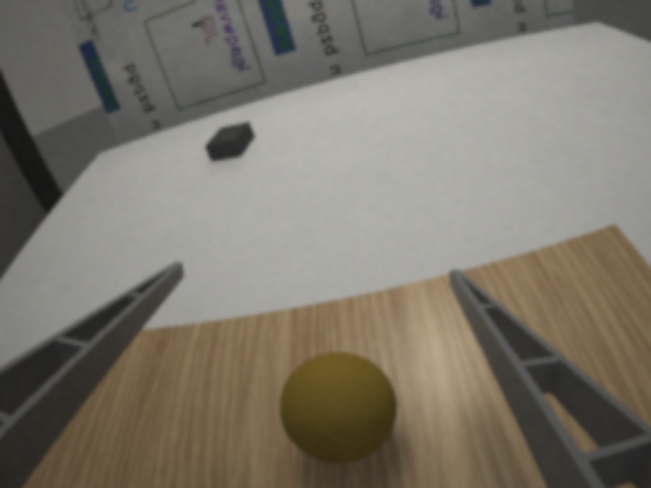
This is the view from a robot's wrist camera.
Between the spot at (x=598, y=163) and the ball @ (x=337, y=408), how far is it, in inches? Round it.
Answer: about 9in
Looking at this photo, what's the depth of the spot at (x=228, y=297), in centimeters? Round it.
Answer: about 23cm
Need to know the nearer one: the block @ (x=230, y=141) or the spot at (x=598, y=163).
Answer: the spot at (x=598, y=163)
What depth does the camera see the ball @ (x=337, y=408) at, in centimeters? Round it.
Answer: about 12cm
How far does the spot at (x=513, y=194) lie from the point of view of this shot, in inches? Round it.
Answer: about 9in
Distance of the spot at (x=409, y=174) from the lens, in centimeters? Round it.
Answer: about 28cm
